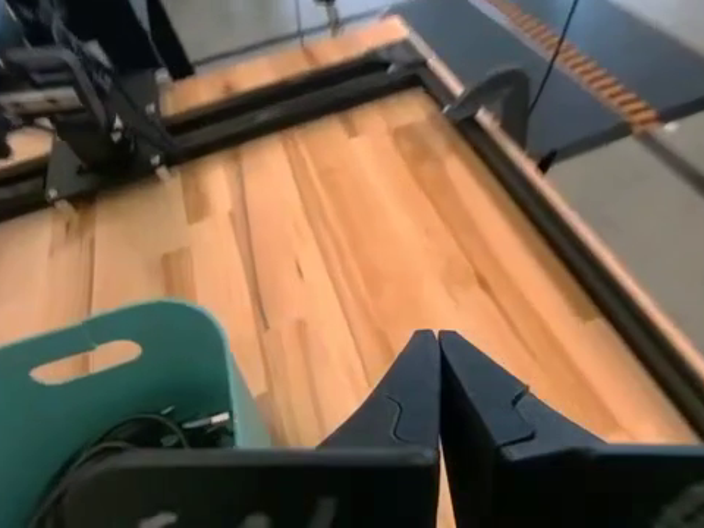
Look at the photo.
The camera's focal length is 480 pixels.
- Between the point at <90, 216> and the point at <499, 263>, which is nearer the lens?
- the point at <499, 263>
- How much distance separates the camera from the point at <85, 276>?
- 468 mm
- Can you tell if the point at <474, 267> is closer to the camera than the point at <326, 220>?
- yep
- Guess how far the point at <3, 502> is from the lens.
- 302 mm
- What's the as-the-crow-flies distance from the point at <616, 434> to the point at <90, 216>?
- 527 mm
